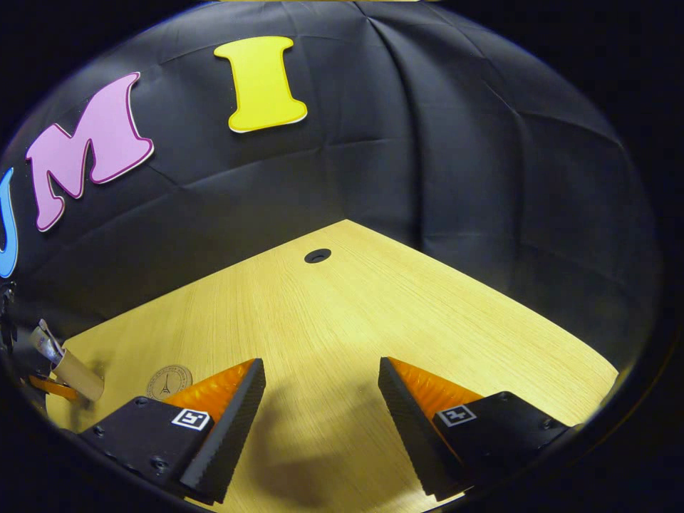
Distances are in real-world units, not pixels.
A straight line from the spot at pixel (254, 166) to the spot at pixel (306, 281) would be 11.3 inches long.
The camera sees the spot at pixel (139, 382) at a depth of 7.1 inches.
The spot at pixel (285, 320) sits 11.3 inches from the camera.
